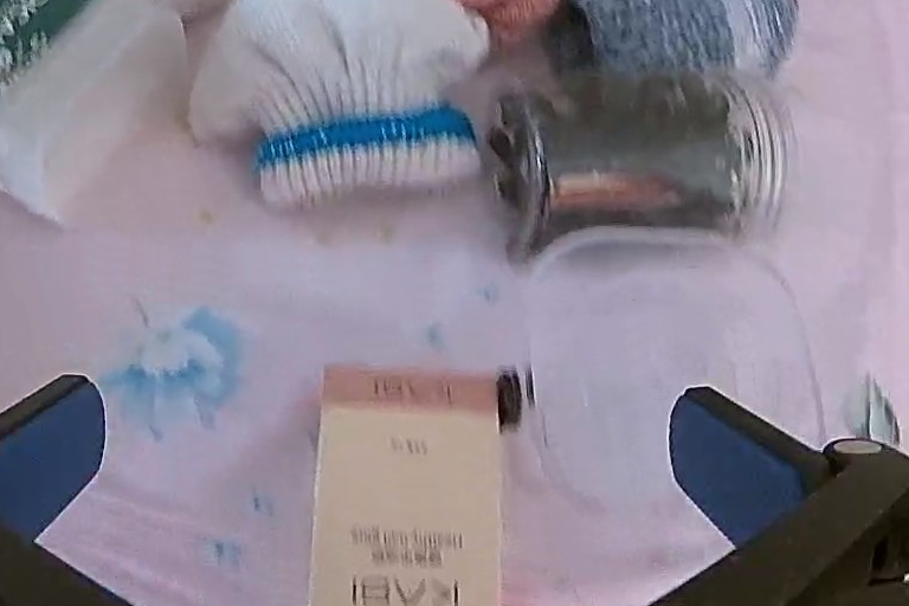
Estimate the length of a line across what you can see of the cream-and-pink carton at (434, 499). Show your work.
Real size ≈ 4.1 cm
Endpoints: (313, 492), (502, 504)
Size in the image = √((502 − 313)² + (504 − 492)²) = 189 px
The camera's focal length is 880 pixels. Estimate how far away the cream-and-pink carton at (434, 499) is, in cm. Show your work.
Depth = focal length × real size ÷ size in the image = 880 × 4.1 ÷ 189 = 19.1 cm
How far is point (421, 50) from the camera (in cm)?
23.3
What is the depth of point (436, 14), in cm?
23.5
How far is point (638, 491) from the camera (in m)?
0.209
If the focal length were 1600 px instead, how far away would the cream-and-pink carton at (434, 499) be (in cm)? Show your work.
Depth = focal length × real size ÷ size in the image = 1600 × 4.1 ÷ 189 = 34.7 cm
